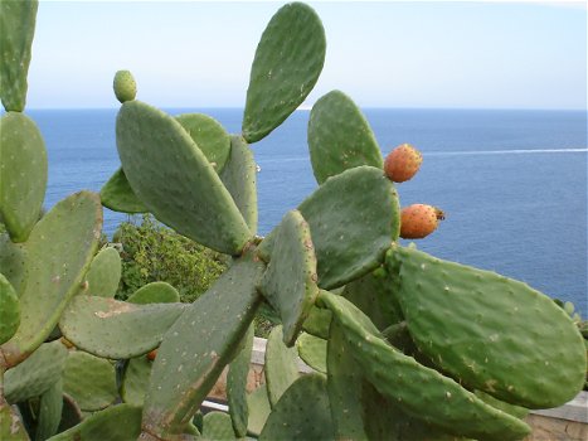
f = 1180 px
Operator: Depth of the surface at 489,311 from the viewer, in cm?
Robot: 186.0
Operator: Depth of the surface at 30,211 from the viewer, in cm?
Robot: 238.3
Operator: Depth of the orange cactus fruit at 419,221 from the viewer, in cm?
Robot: 204.8
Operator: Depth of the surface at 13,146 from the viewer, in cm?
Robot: 234.8
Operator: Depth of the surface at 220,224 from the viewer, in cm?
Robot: 223.6
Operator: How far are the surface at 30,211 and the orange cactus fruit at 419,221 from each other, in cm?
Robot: 82.4
